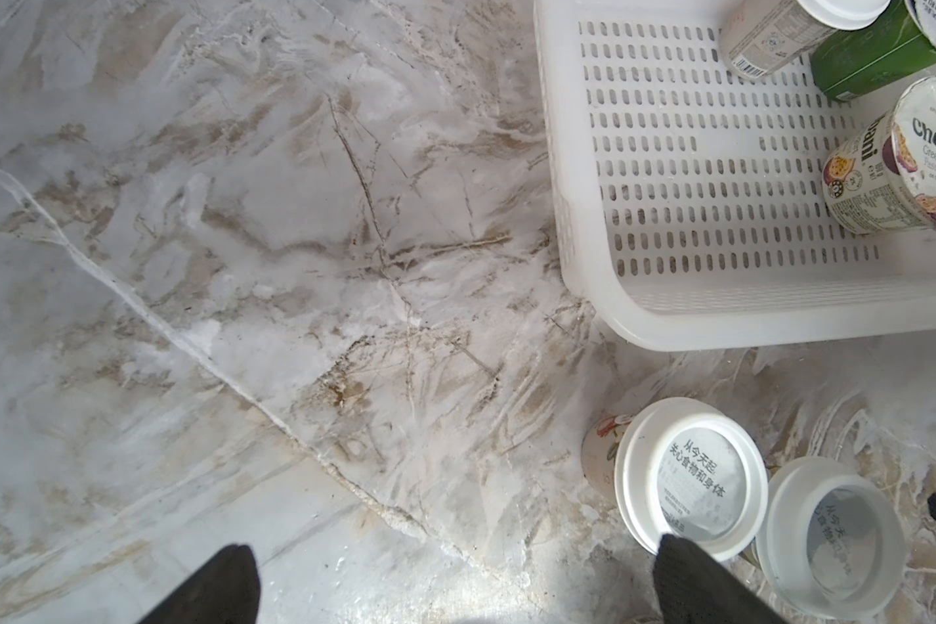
Question: Compute the distance along the gripper's forward axis from the finger tips to the white yogurt cup at (677, 460). Answer in m. Round it.
Answer: 0.09 m.

Question: Along the gripper's forward direction, how far do the fingertips have left to the Chobani cup at (921, 173) (m)? Round it.
Answer: 0.21 m.

Question: How far left or right should I steer the arm to line up with the Chobani cup at (921, 173) (m)? Round it.
Answer: Right 0.28 m.

Question: left or right of the gripper, the white yogurt cup at (677, 460)?
Answer: Right.

